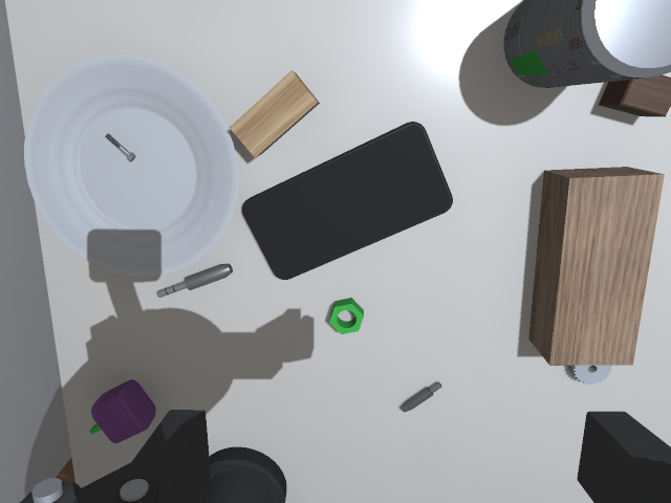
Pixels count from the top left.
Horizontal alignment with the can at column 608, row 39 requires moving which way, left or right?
right
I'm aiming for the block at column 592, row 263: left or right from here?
right
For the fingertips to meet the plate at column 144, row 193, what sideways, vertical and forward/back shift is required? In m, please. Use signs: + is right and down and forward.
[-0.162, -0.020, +0.287]
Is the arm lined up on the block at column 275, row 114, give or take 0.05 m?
Nope.
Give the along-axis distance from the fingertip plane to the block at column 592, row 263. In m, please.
0.234
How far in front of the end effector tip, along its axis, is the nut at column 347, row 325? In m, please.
0.279
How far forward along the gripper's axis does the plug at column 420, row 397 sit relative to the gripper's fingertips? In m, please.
0.279
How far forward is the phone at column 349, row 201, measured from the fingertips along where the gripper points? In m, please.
0.275
